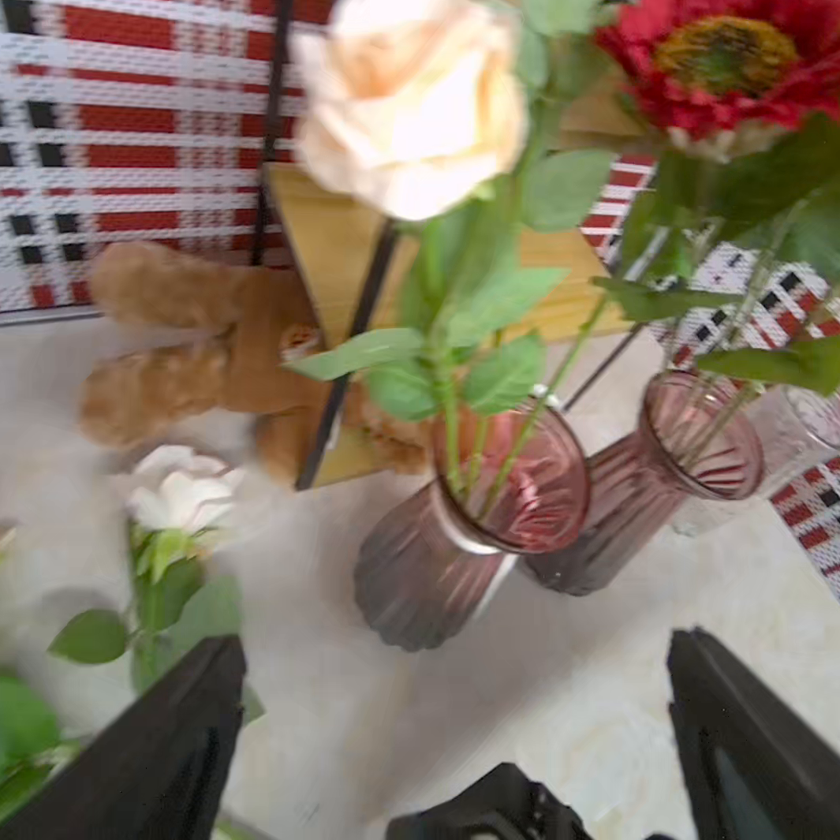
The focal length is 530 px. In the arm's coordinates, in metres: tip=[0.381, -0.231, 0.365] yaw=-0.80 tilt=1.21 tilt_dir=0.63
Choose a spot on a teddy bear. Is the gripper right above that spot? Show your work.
Teddy bear: pixel (154, 285)
Spot straight below the gripper: (265, 803)
Offset right in the image ≈ -0.152 m
Offset up in the image ≈ 0.274 m
Image right, in the arm's axes = (cos(yaw), sin(yaw)) = (cos(-0.80), sin(-0.80)) = (0.697, -0.717)
Image up, in the arm's axes = (-sin(yaw), cos(yaw)) = (0.717, 0.697)
Move = offset right * image right + offset up * image up = -0.152 * (0.697, -0.717) + 0.274 * (0.717, 0.697) = (0.091, 0.300) m
Goal = tip + move = (0.381, -0.231) + (0.091, 0.300) = (0.472, 0.069) m
Distance to move = sqrt(0.091^2 + 0.300^2) = 0.313 m
Lined up (within 0.02 m)? 0.313 >= 0.02, so no
